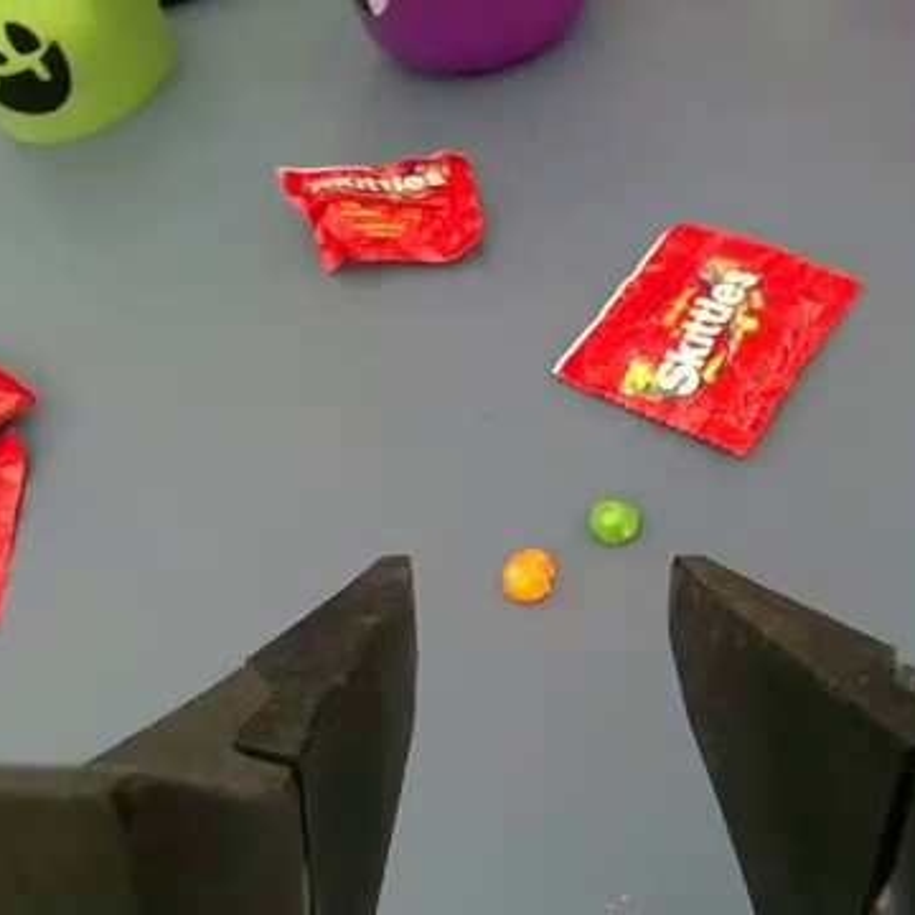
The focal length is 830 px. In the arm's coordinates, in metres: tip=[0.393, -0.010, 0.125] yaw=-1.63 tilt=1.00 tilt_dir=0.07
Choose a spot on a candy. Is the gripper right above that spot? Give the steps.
Candy: pixel (527, 573)
Going straight down, the gripper lands at: (613, 831)
Error right in the picture ≈ -0.017 m
Error up in the picture ≈ 0.072 m
Picture right, in the arm's axes = (cos(yaw), sin(yaw)) = (cos(-1.63), sin(-1.63)) = (-0.059, -0.998)
Picture up, in the arm's axes = (-sin(yaw), cos(yaw)) = (0.998, -0.059)
Move = error right × picture right + error up × picture up = -0.017 × (-0.059, -0.998) + 0.072 × (0.998, -0.059) = (0.073, 0.013) m
Target = tip + move = (0.393, -0.010) + (0.073, 0.013) = (0.466, 0.003) m
Length of the move = √(0.073² + 0.013²) = 0.074 m
Lined up (within 0.02 m)? 0.074 ≥ 0.02, so no
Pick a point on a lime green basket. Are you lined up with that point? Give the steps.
Lime green basket: pixel (64, 62)
Going straight down, the gripper lands at: (613, 831)
Error right in the picture ≈ -0.232 m
Error up in the picture ≈ 0.362 m
Picture right, in the arm's axes = (cos(yaw), sin(yaw)) = (cos(-1.63), sin(-1.63)) = (-0.059, -0.998)
Picture up, in the arm's axes = (-sin(yaw), cos(yaw)) = (0.998, -0.059)
Move = error right × picture right + error up × picture up = -0.232 × (-0.059, -0.998) + 0.362 × (0.998, -0.059) = (0.375, 0.210) m
Target = tip + move = (0.393, -0.010) + (0.375, 0.210) = (0.768, 0.200) m
Length of the move = √(0.375² + 0.210²) = 0.430 m
Lined up (within 0.02 m)? 0.430 ≥ 0.02, so no
